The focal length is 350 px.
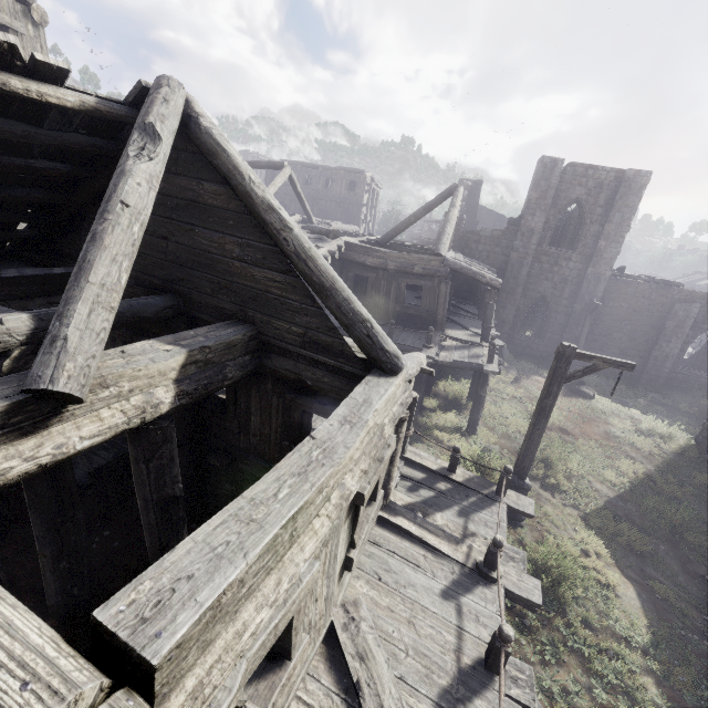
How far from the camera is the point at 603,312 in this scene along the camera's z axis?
902 inches

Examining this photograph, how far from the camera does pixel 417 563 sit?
229 inches

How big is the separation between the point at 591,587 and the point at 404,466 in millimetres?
4691

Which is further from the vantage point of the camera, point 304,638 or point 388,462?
point 388,462

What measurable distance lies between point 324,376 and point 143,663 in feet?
13.8

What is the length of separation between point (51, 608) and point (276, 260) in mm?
6742

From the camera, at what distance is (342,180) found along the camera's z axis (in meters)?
33.9

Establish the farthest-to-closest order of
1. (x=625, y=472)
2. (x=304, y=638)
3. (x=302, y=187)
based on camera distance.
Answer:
(x=302, y=187) → (x=625, y=472) → (x=304, y=638)

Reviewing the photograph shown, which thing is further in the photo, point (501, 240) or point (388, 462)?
point (501, 240)

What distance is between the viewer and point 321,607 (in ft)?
13.9

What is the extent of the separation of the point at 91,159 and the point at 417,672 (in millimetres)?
9035

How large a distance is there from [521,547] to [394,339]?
25.9ft

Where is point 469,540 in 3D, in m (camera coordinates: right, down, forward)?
(2.21, 3.56, 6.77)

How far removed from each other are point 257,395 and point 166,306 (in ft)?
7.08

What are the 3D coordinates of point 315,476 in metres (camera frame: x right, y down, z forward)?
(-0.32, 1.01, 2.92)

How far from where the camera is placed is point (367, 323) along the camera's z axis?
497 centimetres

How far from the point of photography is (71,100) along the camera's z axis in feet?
14.9

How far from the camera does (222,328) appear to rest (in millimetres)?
5430

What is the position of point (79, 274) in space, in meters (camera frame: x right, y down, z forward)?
(-2.66, -0.77, 3.43)

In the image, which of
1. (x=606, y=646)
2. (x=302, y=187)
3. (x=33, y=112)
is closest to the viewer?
(x=33, y=112)

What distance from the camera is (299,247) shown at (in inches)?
198

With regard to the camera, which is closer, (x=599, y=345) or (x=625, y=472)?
(x=625, y=472)

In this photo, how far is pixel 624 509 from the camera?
36.7 ft
